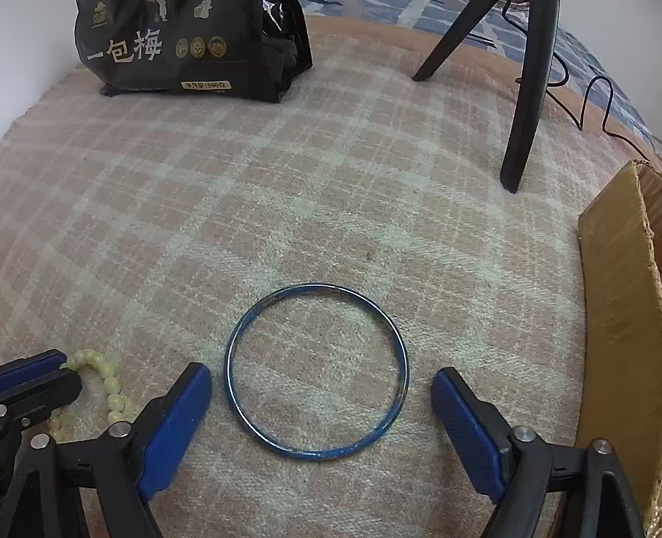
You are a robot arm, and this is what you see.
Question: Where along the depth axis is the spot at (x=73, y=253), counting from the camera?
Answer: 13.6 centimeters

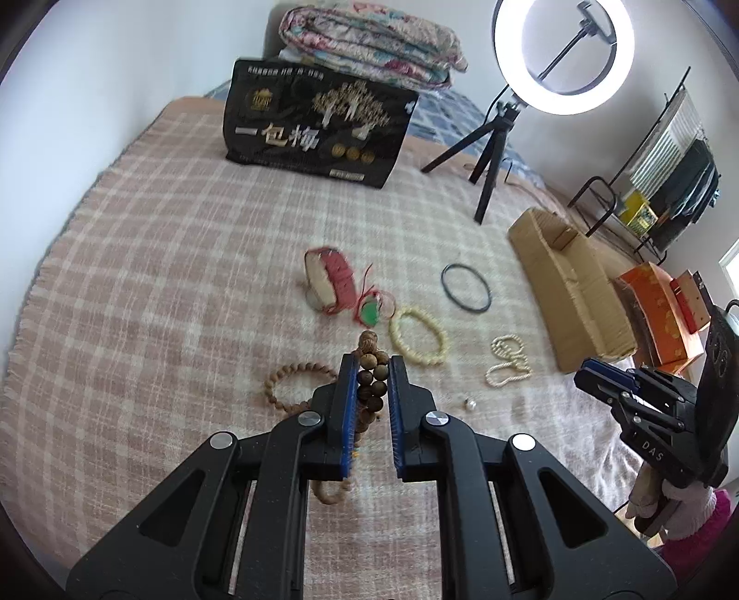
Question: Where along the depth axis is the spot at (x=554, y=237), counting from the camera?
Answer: 44.5 centimeters

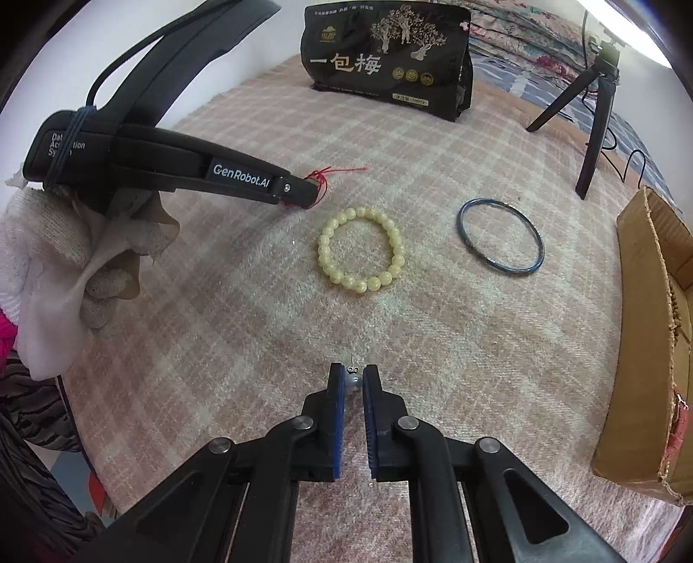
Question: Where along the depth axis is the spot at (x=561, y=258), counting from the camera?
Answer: 15.1 centimeters

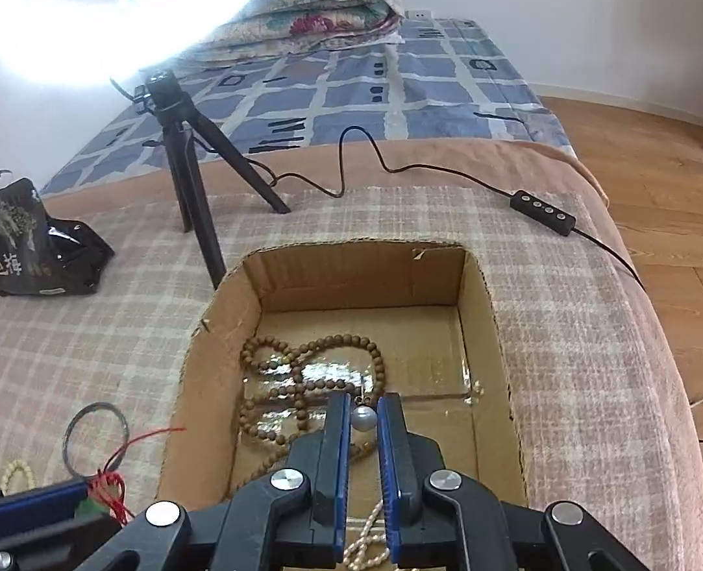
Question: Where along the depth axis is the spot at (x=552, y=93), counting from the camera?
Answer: 136.1 centimeters

